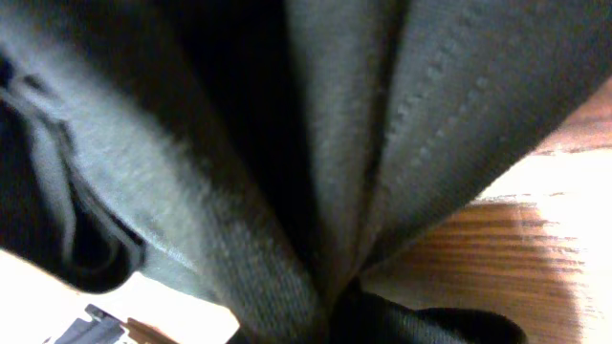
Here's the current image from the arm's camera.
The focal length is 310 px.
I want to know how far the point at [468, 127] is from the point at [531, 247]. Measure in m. 0.041 m
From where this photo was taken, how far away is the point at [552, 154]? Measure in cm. 6.9 cm
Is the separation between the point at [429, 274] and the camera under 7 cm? no
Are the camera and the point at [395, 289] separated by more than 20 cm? no
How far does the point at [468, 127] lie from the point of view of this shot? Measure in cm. 7.2 cm
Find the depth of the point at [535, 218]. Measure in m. 0.079 m
